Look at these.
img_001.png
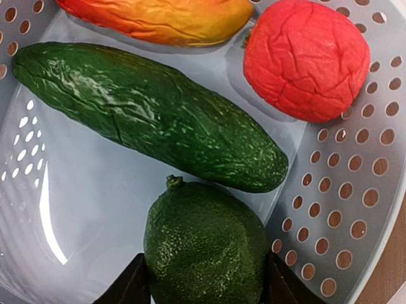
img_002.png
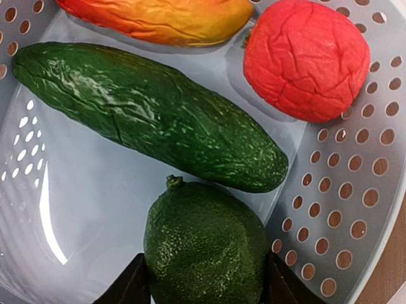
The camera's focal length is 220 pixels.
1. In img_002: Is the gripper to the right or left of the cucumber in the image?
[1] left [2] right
[2]
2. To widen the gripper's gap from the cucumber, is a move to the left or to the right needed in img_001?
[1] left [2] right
[2]
